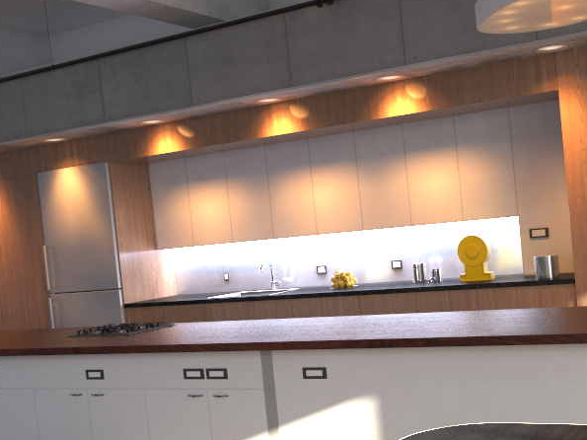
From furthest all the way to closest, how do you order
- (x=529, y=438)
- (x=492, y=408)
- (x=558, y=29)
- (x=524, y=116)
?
(x=524, y=116) → (x=558, y=29) → (x=492, y=408) → (x=529, y=438)

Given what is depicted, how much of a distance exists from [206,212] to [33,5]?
2540mm

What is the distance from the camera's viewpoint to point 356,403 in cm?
492

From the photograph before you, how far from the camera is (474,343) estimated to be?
4.39m

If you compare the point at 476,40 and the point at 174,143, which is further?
the point at 174,143

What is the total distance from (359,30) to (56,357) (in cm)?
324

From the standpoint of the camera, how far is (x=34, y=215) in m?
9.33

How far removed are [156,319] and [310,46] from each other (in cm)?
317

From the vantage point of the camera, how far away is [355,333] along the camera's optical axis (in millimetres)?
5022

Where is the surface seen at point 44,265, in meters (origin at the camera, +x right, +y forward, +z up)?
(-2.52, 9.15, -0.47)

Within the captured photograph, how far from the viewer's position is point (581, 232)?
246 inches

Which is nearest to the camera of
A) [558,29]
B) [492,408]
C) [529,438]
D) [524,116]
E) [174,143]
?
[529,438]

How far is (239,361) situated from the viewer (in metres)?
5.35

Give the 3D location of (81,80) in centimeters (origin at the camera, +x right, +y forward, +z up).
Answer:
(-192, 820, 126)

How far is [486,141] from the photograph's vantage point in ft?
23.6

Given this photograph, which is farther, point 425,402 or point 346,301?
point 346,301

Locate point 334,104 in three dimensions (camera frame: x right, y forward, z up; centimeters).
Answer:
(35, 734, 97)

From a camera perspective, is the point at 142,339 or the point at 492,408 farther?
the point at 142,339

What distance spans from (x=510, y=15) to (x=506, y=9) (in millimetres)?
157

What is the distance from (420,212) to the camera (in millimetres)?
7548

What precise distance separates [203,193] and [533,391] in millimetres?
5068

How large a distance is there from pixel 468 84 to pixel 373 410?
2947mm

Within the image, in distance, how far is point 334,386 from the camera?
16.4ft
